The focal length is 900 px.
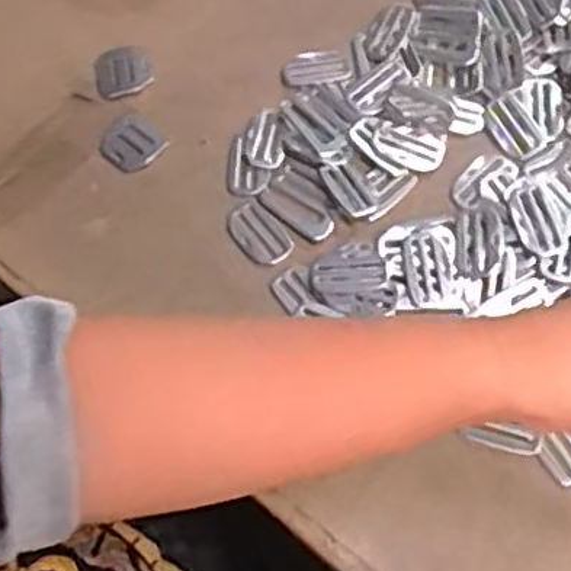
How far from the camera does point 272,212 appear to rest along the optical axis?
0.568m

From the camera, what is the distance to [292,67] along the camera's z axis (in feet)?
1.989

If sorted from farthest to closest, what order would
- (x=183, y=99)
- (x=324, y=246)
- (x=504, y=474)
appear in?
(x=183, y=99), (x=324, y=246), (x=504, y=474)

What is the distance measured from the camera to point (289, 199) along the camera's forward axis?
0.569 meters

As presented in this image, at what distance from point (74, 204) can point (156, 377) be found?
0.254 m

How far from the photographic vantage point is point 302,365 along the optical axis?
13.63 inches

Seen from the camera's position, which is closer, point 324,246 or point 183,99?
point 324,246

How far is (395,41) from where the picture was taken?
609 millimetres

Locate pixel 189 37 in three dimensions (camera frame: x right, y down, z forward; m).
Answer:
(-0.068, -0.176, 0.625)

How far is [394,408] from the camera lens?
1.120 feet

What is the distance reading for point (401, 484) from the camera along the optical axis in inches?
19.56

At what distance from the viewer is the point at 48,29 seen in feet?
2.122

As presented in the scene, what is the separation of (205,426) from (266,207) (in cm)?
23.9

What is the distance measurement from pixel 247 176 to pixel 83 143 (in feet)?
0.378

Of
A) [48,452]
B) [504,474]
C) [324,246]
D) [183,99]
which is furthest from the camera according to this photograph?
[183,99]

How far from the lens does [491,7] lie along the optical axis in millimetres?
605

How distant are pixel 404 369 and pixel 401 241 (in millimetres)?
217

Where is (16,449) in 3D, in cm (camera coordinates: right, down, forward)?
(-10.1, 6.1, 34.7)

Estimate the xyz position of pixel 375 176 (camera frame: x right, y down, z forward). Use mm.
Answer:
(57, -70, 569)

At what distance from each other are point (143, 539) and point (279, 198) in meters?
0.237

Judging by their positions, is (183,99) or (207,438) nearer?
(207,438)

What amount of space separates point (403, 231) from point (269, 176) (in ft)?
0.310

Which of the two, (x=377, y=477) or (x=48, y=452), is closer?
(x=48, y=452)
